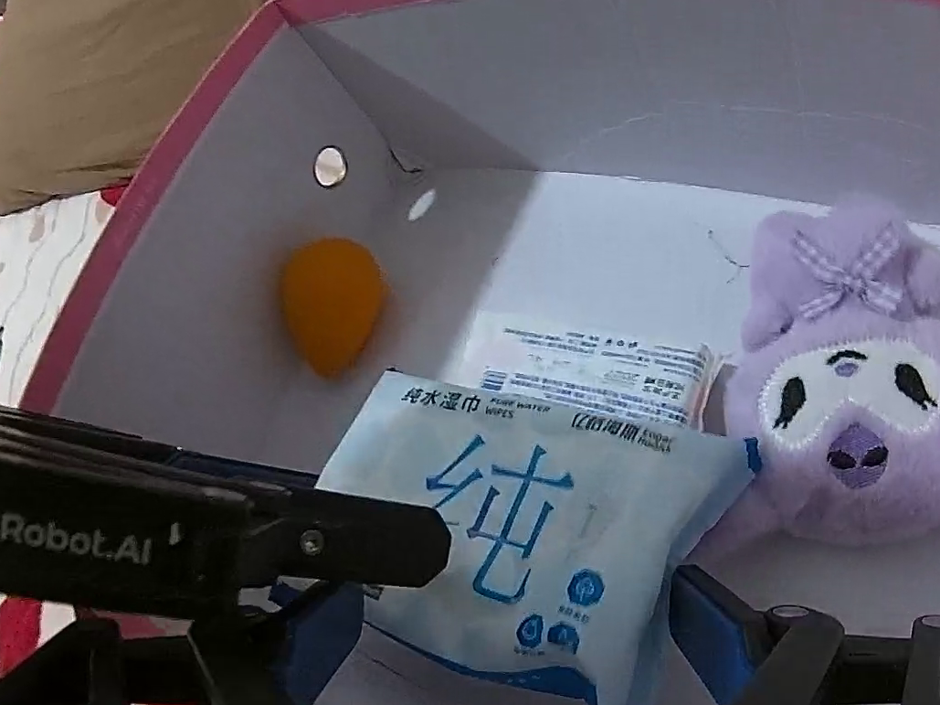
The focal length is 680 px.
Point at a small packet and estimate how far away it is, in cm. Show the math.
Pixel: (569, 513)
Opposite edges: (455, 668), (567, 407)
Size in pixels = √((567 − 455)² + (668 − 407)²) = 284 px
Actual size ≈ 6.3 cm
Distance = focal length × actual size / size in pixels = 680 × 6.3 / 284 = 15.1 cm
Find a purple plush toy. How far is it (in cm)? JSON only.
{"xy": [869, 401], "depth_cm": 14.6}
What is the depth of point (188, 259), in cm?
21.9
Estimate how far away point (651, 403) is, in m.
0.19
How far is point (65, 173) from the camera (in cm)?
43.5
